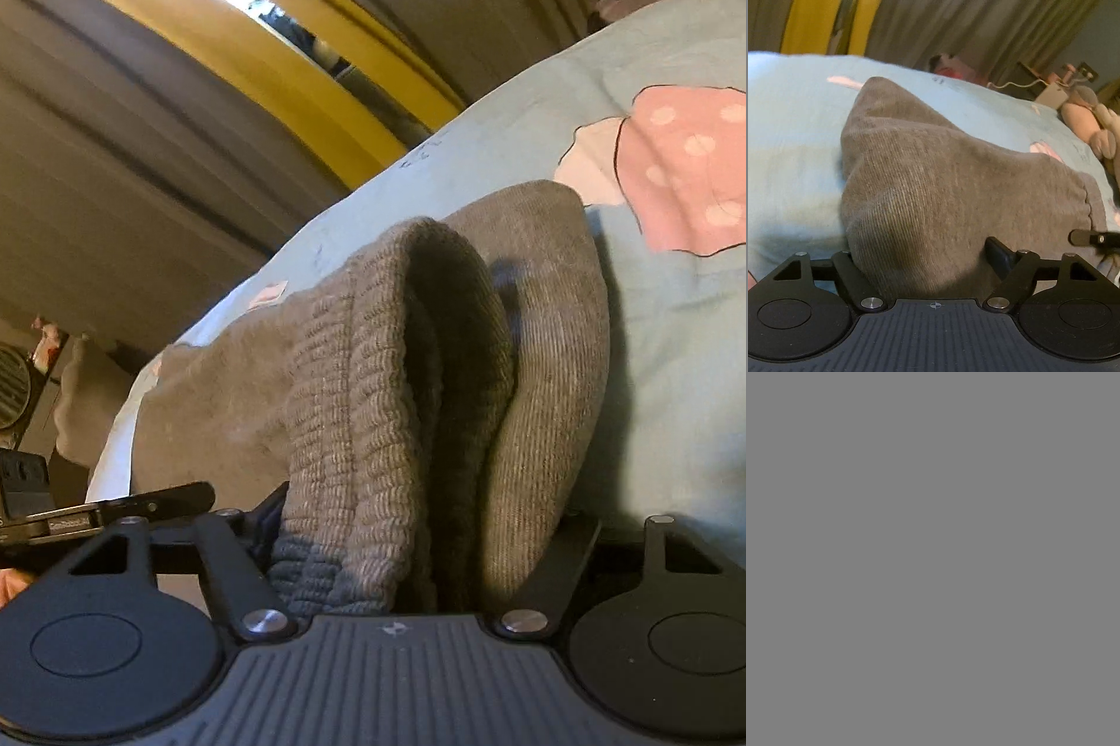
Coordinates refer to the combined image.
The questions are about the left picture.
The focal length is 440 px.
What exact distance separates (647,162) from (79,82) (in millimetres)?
1335

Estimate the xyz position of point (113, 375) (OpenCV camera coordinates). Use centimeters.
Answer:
(-103.0, 0.2, 152.8)

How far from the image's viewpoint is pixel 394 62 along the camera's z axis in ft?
2.637

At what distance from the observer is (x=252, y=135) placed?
3.220 ft

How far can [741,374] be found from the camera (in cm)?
10.8

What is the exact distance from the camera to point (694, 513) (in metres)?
0.103

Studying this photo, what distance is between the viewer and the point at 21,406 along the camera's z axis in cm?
164.7

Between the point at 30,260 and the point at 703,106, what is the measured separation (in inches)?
74.38

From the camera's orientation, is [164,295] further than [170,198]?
Yes

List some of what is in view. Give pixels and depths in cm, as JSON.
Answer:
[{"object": "pants", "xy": [389, 373], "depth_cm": 9.5}, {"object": "sheet", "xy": [744, 343], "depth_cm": 11.1}]

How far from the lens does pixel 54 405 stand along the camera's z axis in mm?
1635

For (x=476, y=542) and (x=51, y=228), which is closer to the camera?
(x=476, y=542)

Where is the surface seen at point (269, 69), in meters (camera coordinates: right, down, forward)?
(-0.256, -0.724, 0.847)

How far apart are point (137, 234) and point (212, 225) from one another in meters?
0.274

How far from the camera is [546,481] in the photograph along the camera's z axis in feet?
0.316

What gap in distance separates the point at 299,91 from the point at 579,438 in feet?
3.534

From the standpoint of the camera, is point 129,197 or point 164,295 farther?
point 164,295

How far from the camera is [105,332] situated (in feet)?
5.114
